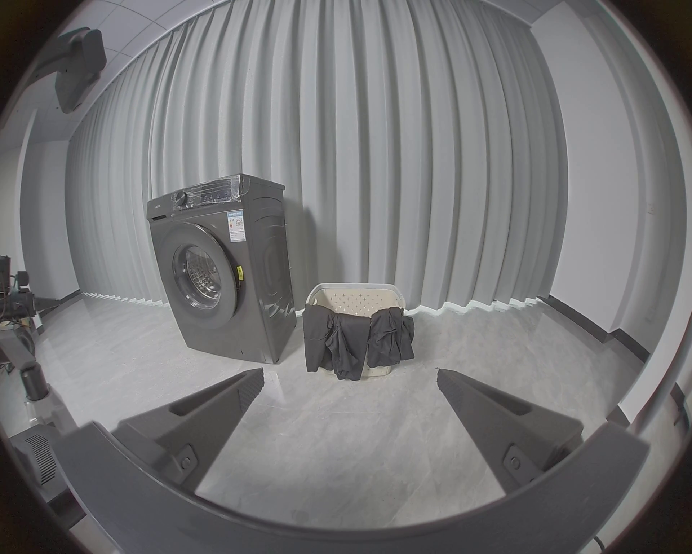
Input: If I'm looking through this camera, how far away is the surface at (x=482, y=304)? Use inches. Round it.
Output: 50 in
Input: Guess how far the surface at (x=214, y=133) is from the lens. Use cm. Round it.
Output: 93 cm
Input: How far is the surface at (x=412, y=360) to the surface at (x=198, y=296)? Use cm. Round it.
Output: 110 cm
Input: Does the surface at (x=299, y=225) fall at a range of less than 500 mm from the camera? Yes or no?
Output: No
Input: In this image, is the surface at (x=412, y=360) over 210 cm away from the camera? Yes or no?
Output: No
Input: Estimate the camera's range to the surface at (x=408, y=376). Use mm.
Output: 759 mm
